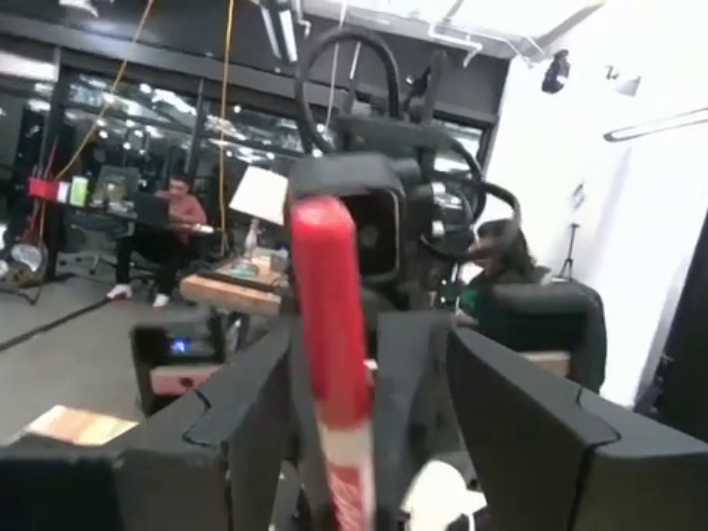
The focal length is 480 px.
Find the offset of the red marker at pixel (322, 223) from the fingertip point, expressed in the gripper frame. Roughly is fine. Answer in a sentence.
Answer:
Using the gripper's own axes, the move from the fingertips to the red marker is 0.01 m left, 0.03 m up and 0.02 m back.
